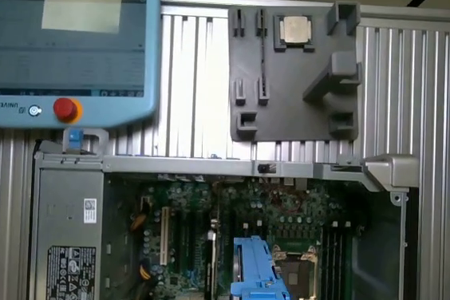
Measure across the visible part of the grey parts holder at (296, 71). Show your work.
True span ≈ 21.7 cm
Opposite edges: (294, 7), (296, 140)
Apparent span = √((296 - 294)² + (140 - 7)²) = 133 px
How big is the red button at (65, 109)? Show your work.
True span ≈ 3.2 cm
Opposite edges: (65, 98), (65, 121)
Apparent span = 121 - 98 = 23 px
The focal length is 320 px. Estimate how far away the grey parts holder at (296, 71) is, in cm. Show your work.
Distance from the camera = focal length × true span / apparent span = 320 × 21.7 / 133 = 52.2 cm
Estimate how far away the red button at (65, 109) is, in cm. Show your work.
Distance from the camera = focal length × true span / apparent span = 320 × 3.2 / 23 = 44.5 cm
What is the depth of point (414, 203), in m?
0.339
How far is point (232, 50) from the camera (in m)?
0.498
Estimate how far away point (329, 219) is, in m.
0.487
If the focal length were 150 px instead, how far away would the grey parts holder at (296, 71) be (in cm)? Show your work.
Distance from the camera = focal length × true span / apparent span = 150 × 21.7 / 133 = 24.5 cm
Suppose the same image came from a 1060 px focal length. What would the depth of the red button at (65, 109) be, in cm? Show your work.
Distance from the camera = focal length × true span / apparent span = 1060 × 3.2 / 23 = 147.5 cm
